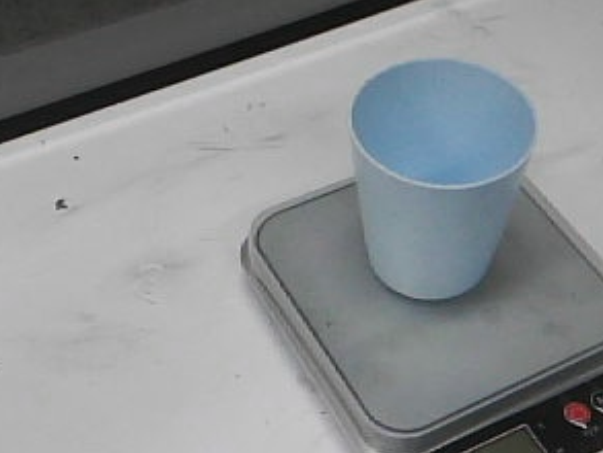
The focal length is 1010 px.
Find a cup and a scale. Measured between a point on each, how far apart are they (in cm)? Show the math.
Cup: at (443, 126), depth ≈ 43.5 cm
Scale: at (511, 408), depth ≈ 43.8 cm
Gap across the image ≈ 12.5 cm
Depth gap = 43.8 - 43.5 = 0.3 cm
Distance = √(gap across the image² + depth gap²) = √(12.5² + 0.3²) = 12.5 cm
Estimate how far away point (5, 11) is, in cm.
50.0
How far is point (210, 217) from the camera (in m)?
0.532
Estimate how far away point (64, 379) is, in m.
0.469
